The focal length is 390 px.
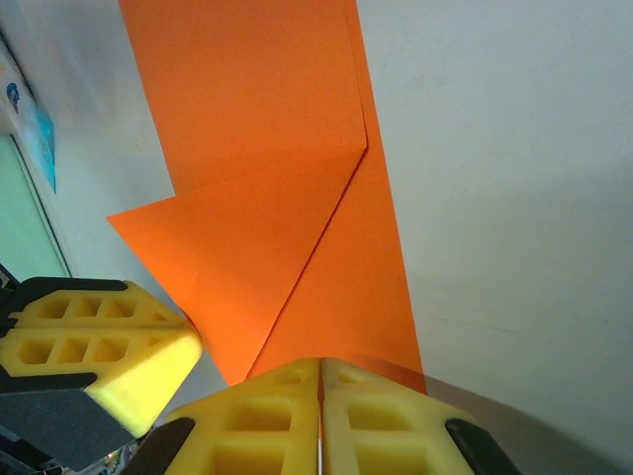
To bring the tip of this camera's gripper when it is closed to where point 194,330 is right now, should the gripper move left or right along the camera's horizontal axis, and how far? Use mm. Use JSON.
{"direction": "left", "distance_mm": 49}

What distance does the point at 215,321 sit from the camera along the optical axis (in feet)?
0.497

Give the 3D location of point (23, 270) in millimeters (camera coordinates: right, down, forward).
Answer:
(-296, 34, 390)

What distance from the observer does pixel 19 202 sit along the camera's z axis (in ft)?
1.313

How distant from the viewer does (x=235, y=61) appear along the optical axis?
0.350ft

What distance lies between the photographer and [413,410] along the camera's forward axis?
0.067 metres

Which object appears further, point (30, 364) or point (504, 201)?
point (30, 364)

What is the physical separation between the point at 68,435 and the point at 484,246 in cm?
15.1

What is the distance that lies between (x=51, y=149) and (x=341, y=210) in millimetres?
296

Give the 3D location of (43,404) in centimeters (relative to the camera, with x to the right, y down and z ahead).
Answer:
(-8.7, 5.4, 12.4)

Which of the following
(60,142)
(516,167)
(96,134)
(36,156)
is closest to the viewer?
(516,167)

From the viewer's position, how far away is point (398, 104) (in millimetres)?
75

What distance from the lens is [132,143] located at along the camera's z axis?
18.0 cm

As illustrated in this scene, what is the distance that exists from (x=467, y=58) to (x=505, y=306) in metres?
0.044

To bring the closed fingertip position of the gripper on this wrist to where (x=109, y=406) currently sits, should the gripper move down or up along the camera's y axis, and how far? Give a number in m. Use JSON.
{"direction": "down", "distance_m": 0.024}

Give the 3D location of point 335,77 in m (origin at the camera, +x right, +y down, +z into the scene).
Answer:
(0.005, -0.035, 0.084)

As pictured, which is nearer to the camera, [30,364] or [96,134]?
[30,364]

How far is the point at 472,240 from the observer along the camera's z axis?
0.073 metres

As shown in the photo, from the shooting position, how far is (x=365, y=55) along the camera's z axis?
77 millimetres

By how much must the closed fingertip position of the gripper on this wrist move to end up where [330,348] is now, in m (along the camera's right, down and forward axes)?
(0.003, -0.001, 0.022)

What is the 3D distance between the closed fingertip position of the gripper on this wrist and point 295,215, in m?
0.043

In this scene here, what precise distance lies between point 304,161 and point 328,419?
6.1 cm

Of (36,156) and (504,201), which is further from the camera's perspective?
(36,156)

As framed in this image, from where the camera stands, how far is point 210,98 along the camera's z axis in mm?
122

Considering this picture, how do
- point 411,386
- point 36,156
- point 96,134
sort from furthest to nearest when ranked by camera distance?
point 36,156, point 96,134, point 411,386

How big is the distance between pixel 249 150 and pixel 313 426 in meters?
0.079

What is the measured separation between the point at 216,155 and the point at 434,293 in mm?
84
